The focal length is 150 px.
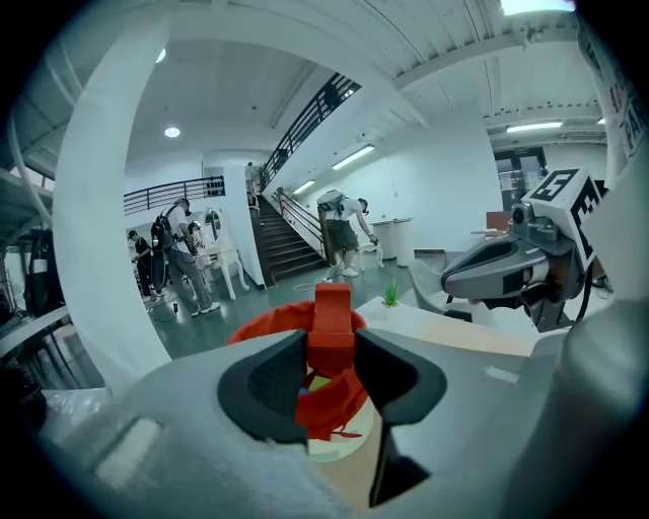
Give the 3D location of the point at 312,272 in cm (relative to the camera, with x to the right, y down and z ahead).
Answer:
(-26.3, 32.0, 288.6)

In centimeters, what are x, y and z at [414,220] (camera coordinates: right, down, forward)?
(176.3, -70.5, 279.6)

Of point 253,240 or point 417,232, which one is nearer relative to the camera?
point 253,240

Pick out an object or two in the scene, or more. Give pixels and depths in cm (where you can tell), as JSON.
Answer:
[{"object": "bucket", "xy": [262, 326], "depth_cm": 21.1}, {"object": "red block", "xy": [332, 322]}]

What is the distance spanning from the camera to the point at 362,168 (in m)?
3.35

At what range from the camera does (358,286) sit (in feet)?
6.55

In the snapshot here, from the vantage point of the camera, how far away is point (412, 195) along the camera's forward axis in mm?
2677

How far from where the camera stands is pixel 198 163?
433.4 centimetres

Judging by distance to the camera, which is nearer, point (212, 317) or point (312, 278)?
point (212, 317)

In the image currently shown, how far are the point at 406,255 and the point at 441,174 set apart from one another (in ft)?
5.34

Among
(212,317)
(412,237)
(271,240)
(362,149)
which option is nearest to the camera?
(212,317)

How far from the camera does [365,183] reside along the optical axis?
3409 millimetres

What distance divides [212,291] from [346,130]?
13.120 feet

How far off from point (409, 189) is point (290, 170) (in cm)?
302.1

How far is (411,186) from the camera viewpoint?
103.63 inches

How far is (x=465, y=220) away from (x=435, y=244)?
729mm

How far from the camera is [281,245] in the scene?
3.36m

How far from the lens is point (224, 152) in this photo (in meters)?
4.85
